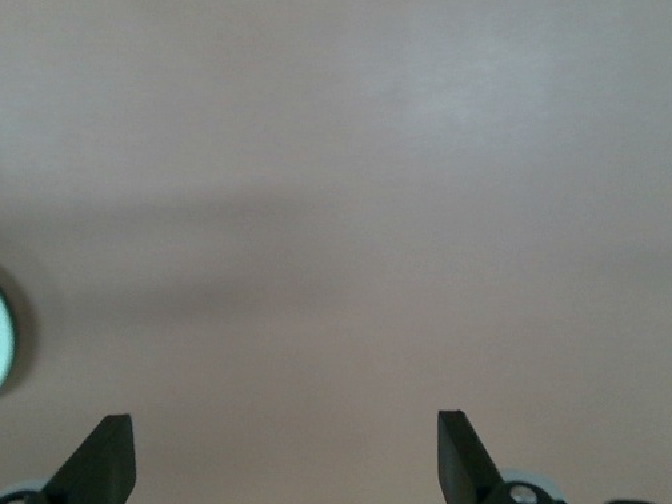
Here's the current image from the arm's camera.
Input: Tell me how far into the scene point (156, 379) sits, measured from the camera. (Unit: centimeters) Round it. Answer in a sentence.
Output: Point (156, 379) sits about 60 cm away.
Input: What's the 3D distance point (654, 179) to point (99, 352), in centimeters? Round it. Answer in a sentence.
Output: That's roughly 64 cm.
Input: camera to point (654, 179) distance pls
(Unit: centimeters) Round it. Tell me briefly.
Output: Depth: 55 cm.
Input: Using depth, how far is point (80, 314) from point (626, 318), in centimeters? Round it. Answer in a sentence.
Output: My estimate is 62 cm.
